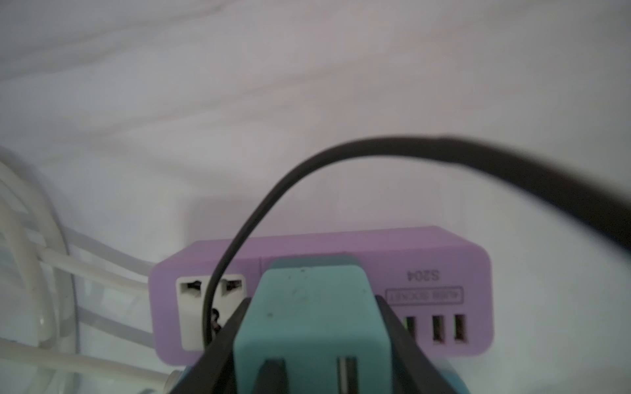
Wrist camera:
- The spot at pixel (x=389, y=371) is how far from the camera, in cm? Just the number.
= 6.0
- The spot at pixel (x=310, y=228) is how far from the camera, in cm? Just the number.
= 12.7
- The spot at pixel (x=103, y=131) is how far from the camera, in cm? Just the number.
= 13.0
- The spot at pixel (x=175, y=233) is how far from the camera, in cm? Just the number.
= 13.1
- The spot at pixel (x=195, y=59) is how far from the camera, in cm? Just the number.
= 12.6
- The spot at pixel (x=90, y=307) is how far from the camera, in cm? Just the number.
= 13.6
